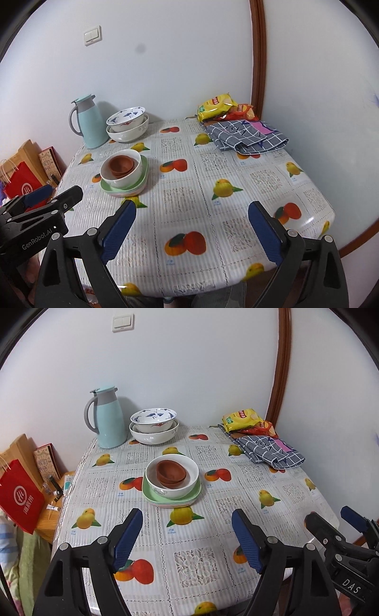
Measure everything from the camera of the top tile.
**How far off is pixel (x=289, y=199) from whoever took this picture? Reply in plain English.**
Pixel (x=289, y=199) is at a depth of 314 mm.

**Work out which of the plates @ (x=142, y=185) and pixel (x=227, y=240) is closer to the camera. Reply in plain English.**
Depth-wise, of the plates @ (x=142, y=185) and pixel (x=227, y=240), the nearer is pixel (x=227, y=240).

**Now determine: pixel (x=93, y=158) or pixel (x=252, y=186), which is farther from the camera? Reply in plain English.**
Between pixel (x=93, y=158) and pixel (x=252, y=186), the greater distance from the camera belongs to pixel (x=93, y=158).

